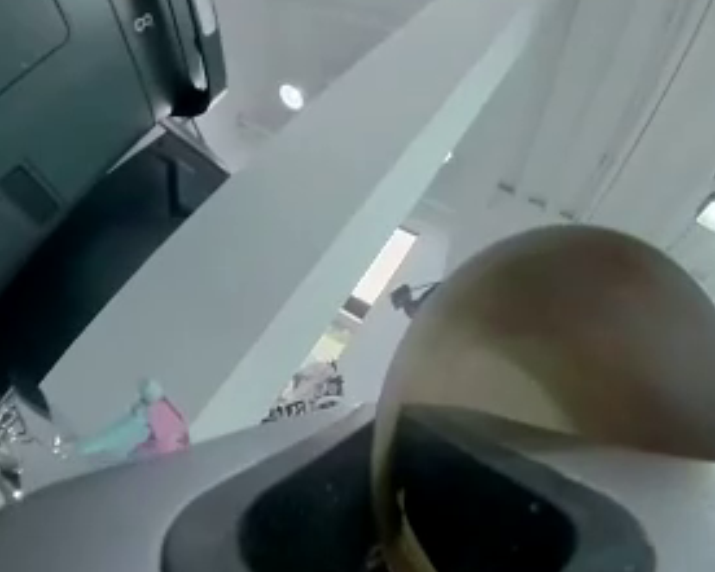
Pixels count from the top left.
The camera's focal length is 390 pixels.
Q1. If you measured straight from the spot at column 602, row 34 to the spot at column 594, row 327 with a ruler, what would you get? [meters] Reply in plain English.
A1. A string stretched from the spot at column 602, row 34 to the spot at column 594, row 327 would measure 1.948 meters.

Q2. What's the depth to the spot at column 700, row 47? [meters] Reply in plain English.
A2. Relative to the camera, the spot at column 700, row 47 sits at a depth of 1.107 meters.

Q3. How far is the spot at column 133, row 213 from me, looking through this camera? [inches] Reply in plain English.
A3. In camera coordinates, the spot at column 133, row 213 has a depth of 30.0 inches.

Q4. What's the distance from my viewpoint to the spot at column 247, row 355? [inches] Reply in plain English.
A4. The spot at column 247, row 355 sits 20.3 inches from the camera.

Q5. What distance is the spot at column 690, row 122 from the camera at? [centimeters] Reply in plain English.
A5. The camera is separated from the spot at column 690, row 122 by 140.9 centimeters.

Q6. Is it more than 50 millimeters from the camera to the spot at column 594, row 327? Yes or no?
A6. Yes.

